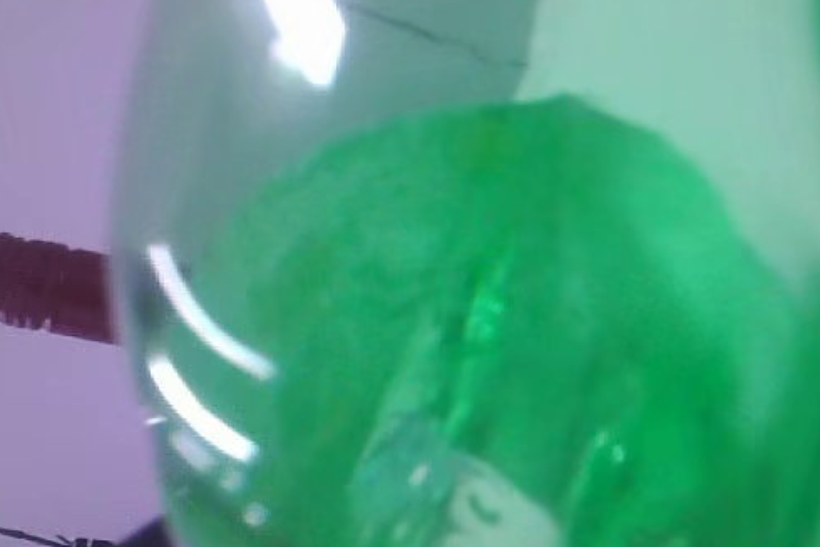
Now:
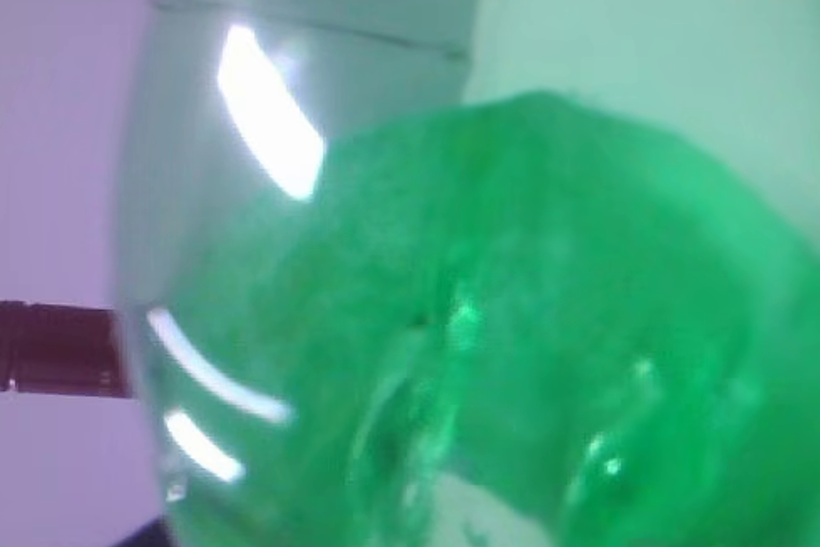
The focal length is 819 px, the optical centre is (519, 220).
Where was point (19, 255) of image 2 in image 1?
[50, 197]
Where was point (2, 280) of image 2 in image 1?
[30, 219]
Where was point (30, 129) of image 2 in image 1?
[82, 76]
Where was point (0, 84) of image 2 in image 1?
[59, 28]
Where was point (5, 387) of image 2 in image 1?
[39, 326]
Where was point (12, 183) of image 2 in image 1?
[55, 126]
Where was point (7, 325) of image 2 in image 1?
[54, 267]
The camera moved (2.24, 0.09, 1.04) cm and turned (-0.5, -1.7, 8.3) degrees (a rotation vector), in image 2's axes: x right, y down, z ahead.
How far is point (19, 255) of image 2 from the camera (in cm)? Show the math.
Same point in image 1: (50, 197)
Lens distortion: small
Without the rotation = (50, 197) rotated by (0.5, 1.7, -8.3) degrees = (83, 255)
Disparity in x = 83 - 19 = 64 px
Pixels from centre = 83 - 519 = -436 px
Depth = (focal length × move right - pixels from centre × move ahead) / disparity = (819 × 2.24 - (-436) × 1.04) / 64 = (1834.56 - (-453.44)) / 64 = 2288 / 64 = 35.8 cm
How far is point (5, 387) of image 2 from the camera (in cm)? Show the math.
Same point in image 1: (39, 326)
Lens distortion: small
Without the rotation = (39, 326) rotated by (0.5, 1.7, -8.3) degrees = (91, 382)
Disparity in x = 91 - 5 = 86 px
Pixels from centre = 91 - 519 = -428 px
Depth = (focal length × move right - pixels from centre × move ahead) / disparity = (819 × 2.24 - (-428) × 1.04) / 86 = (1834.56 - (-445.12)) / 86 = 2279.68 / 86 = 26.5 cm
